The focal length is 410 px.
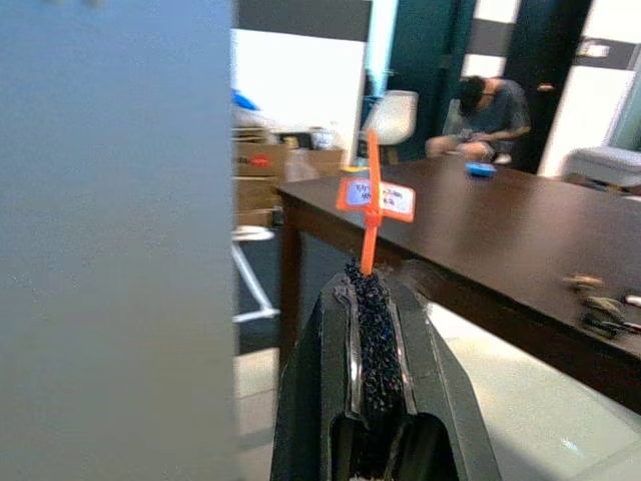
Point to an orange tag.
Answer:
(373, 205)

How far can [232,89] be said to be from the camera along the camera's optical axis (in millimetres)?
552

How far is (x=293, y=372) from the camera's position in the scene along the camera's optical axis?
7.4 cm

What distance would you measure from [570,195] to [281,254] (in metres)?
0.672

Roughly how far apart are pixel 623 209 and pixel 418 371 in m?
1.034

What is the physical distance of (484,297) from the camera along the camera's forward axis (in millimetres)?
501

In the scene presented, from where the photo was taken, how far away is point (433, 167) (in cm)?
102.1

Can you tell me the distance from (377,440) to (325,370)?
0.015 metres

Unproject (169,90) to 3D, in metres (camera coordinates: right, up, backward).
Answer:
(-0.193, 0.184, -0.516)

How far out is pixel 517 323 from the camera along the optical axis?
0.474 m

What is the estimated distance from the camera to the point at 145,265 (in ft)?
1.941

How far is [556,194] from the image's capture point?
3.023 feet

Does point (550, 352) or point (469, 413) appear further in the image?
point (550, 352)

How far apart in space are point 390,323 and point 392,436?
0.021 m

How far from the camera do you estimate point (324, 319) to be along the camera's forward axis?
0.261 ft

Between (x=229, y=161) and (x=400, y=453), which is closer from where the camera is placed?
(x=400, y=453)

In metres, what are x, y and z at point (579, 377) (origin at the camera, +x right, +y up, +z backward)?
(0.281, -0.155, -0.437)

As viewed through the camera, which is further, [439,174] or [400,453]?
[439,174]
